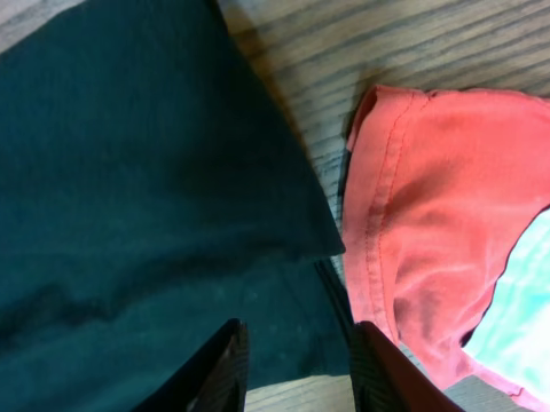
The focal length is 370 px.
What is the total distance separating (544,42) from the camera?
12.9 cm

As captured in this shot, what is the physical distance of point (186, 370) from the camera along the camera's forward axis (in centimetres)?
6.7

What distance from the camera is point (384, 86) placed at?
0.138m

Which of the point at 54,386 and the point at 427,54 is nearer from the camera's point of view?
the point at 427,54

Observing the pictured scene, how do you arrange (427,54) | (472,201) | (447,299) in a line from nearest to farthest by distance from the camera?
(427,54) → (472,201) → (447,299)

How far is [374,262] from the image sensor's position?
167 millimetres

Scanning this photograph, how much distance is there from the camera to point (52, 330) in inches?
7.60

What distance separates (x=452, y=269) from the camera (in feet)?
0.542

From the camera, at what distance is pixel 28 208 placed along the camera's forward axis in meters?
0.159

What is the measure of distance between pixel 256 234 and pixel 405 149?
73 millimetres

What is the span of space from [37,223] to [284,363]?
0.474 feet

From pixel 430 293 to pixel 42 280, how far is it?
0.185 m

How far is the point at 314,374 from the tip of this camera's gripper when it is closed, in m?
0.140

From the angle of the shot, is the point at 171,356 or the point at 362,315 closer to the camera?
the point at 362,315

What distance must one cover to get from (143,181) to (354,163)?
0.282 feet

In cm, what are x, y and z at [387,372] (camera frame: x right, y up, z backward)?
(2.0, -2.9, -6.4)

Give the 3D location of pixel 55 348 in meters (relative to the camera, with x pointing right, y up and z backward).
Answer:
(-0.114, -0.075, -0.200)

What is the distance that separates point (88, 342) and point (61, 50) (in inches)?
5.66

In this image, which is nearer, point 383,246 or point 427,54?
point 427,54

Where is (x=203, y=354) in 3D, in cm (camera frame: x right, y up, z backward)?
(-1.4, -2.9, -7.3)

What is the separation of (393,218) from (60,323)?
0.170 meters

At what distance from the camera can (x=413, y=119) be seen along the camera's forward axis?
13.7 centimetres

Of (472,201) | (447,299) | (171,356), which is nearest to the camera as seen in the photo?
(472,201)

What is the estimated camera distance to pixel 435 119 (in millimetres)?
139

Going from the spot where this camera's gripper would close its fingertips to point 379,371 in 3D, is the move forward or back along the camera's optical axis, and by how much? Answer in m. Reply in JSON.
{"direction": "back", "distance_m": 0.028}

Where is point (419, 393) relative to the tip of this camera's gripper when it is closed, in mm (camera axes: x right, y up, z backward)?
(17, 5, 37)

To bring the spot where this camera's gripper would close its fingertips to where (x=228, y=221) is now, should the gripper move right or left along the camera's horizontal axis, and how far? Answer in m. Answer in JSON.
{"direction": "left", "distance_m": 0.026}
